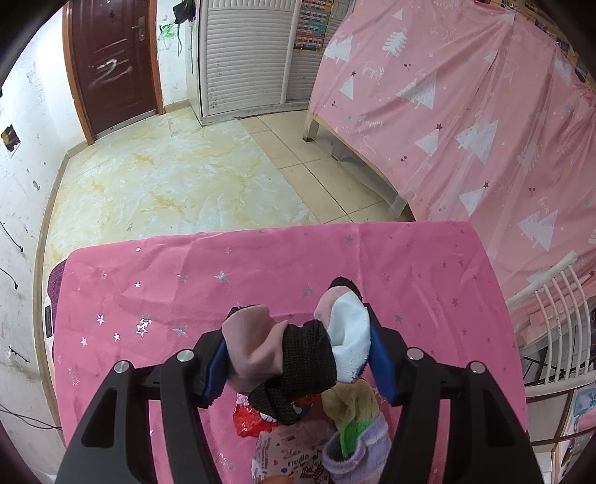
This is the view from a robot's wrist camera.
1. how far away is the spot at pixel (216, 188) from the camera in this shot
Roughly is fine.
1.3 m.
2. What's the length of the vector from the spot at pixel (216, 188) to the spot at pixel (167, 146)? Roughly is fine.
0.7 m.
3. Tell me which of the spot at pixel (244, 226) and the spot at pixel (167, 146) sits nearer to the lens.
The spot at pixel (244, 226).
